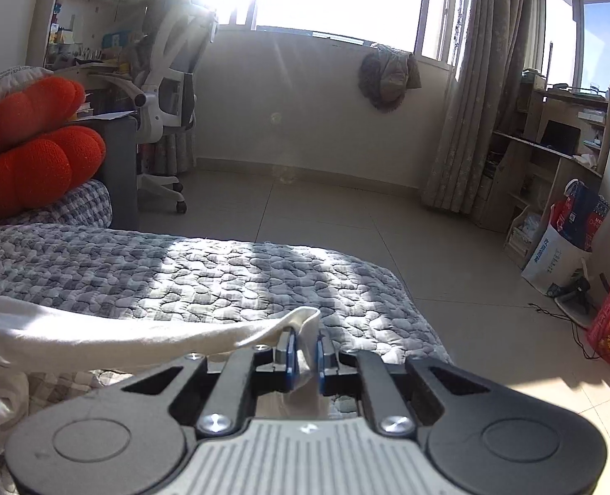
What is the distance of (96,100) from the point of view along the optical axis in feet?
3.464

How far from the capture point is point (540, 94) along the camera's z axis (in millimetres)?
1629

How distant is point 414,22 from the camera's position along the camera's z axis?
1733 mm

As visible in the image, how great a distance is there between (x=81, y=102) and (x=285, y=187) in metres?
1.540

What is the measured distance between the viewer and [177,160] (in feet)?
6.245

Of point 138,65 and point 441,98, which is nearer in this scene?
point 138,65

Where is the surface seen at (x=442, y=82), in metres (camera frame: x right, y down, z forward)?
(1.002, -1.223, 1.876)

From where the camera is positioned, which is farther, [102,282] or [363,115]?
[363,115]

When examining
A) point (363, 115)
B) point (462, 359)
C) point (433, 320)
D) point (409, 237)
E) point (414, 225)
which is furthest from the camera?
point (363, 115)

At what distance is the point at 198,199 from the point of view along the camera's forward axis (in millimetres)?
1649

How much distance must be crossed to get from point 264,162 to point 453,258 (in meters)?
1.452

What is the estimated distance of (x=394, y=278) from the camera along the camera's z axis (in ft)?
1.313

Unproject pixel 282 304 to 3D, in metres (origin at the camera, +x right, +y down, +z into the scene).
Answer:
(-0.022, 0.055, 0.297)

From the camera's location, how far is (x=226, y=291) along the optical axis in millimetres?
300

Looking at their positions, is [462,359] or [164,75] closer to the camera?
[462,359]

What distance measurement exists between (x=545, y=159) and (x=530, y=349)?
1.469 metres

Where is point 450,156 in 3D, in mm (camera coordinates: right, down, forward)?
(995, -638, 1897)

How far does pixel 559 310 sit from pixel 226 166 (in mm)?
2295

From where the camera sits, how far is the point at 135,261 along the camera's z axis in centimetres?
32.1

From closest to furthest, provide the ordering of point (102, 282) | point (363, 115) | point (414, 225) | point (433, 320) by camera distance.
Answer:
point (102, 282) → point (433, 320) → point (414, 225) → point (363, 115)

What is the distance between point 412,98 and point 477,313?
1624 mm

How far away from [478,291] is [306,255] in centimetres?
111.7

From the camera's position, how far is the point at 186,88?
1.220 m
